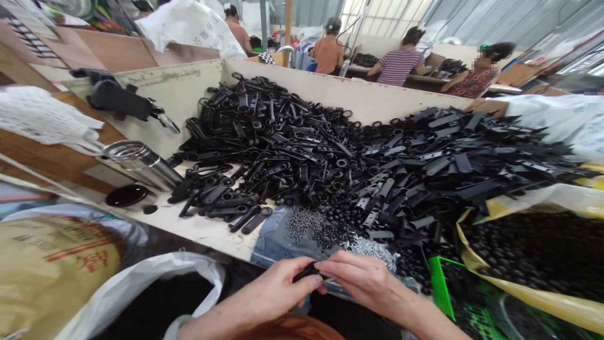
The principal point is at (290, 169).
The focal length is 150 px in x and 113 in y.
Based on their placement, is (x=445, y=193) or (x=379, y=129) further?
(x=379, y=129)

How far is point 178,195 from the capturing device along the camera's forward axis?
0.385 meters

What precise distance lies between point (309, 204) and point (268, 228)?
12.4 centimetres

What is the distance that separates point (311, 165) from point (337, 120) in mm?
255

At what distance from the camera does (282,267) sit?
222 mm

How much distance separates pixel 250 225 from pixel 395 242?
13.71 inches

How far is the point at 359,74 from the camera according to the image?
257.7cm

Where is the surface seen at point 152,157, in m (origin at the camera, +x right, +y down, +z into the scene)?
(-0.292, -0.033, 0.315)

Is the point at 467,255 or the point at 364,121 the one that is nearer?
the point at 467,255

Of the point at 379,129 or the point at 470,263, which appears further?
the point at 379,129

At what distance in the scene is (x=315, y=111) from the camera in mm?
493

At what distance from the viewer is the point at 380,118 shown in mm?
494

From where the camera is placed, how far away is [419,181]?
390 millimetres

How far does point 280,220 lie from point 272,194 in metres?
0.091

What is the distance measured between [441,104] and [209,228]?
2.403ft

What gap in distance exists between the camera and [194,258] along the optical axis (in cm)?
35.2

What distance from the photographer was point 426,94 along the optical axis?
1.325ft

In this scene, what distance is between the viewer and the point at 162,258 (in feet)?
1.087

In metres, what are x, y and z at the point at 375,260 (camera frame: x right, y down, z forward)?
(0.125, 0.179, 0.219)

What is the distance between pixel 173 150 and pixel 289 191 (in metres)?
0.403

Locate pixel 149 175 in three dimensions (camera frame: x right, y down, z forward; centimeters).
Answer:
(-32.5, 2.0, 34.3)
